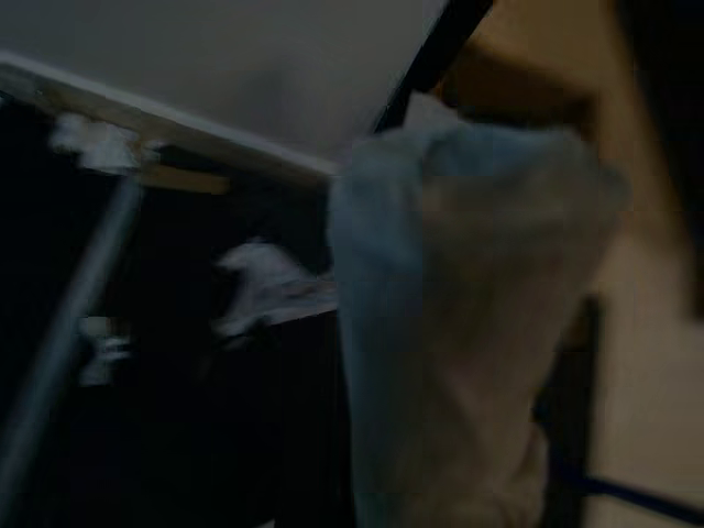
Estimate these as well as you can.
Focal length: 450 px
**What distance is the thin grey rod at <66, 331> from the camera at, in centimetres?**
Roughly 60.6 cm

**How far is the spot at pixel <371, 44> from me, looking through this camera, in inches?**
Roughly 16.4 in

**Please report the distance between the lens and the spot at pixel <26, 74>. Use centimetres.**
Roughly 59.0 cm

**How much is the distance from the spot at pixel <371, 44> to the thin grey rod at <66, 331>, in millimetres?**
Roughly 537 mm

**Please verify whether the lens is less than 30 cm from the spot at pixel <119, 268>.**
Nope

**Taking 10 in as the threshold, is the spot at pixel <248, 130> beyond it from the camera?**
Yep

